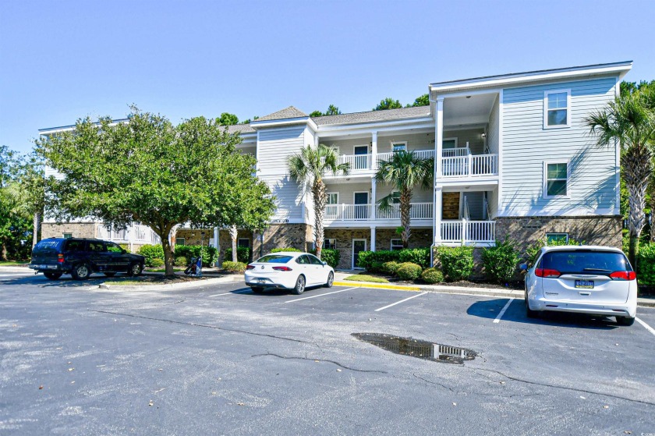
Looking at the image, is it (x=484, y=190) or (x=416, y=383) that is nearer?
(x=416, y=383)

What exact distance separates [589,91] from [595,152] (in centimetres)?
264

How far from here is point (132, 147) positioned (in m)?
15.0

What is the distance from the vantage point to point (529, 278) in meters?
9.35

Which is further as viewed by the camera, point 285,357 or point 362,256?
point 362,256

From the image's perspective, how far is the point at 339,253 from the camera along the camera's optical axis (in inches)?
942

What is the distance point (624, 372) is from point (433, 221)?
13946 millimetres

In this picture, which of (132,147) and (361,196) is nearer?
(132,147)

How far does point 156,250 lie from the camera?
25.2 meters

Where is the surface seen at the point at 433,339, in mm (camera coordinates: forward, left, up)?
(6992, -1893, -2179)

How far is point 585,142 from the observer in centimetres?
1666

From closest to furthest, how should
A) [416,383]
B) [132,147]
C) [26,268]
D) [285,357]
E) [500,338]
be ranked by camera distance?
[416,383] < [285,357] < [500,338] < [132,147] < [26,268]

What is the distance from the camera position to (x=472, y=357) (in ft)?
19.2

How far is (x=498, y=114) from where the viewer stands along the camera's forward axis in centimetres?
1816

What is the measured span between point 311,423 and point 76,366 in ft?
11.5

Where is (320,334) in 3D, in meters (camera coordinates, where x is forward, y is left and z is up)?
(7.14, 0.14, -2.14)

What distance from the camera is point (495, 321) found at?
28.9ft

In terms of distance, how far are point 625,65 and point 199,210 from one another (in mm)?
18095

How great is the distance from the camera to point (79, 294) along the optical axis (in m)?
12.5

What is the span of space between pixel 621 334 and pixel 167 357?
8.26m

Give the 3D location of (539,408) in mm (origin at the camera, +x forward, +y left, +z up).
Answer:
(4008, -2182, -1954)

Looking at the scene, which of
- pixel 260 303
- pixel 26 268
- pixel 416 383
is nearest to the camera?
pixel 416 383

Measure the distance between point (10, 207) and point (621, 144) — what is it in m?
38.9
